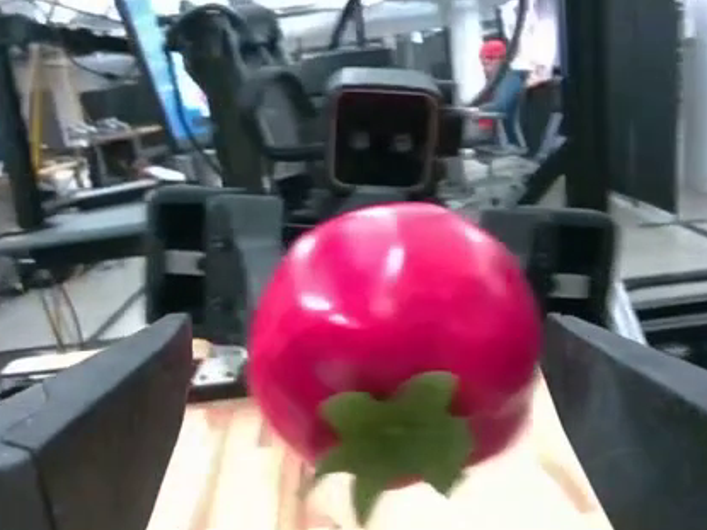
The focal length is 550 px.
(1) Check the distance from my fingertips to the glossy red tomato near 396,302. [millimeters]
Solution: 9 mm
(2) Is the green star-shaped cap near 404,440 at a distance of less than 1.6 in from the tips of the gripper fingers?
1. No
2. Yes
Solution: 2
